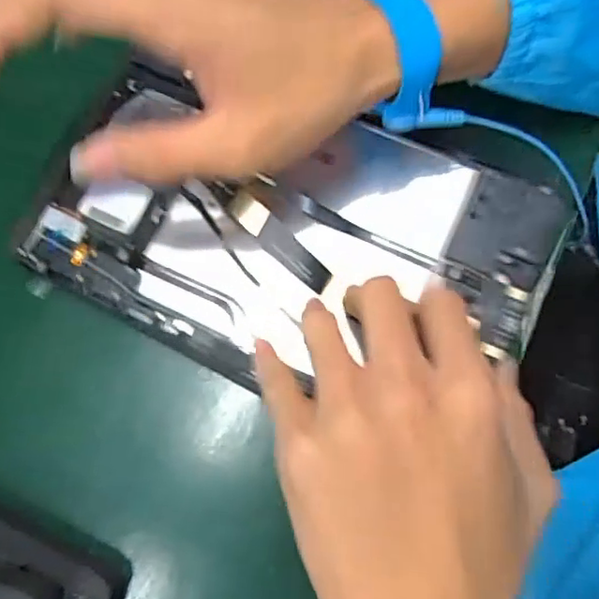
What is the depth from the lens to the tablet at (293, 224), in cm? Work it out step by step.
Edges: (61, 161), (529, 337)
True size across the view ~ 25.6 cm
Size in the image = sqrt((529 - 61)**2 + (337 - 161)**2) = 500 px
Focal length ~ 610 px
Depth = focal length * true size / size in the image = 610 * 25.6 / 500 = 31.2 cm
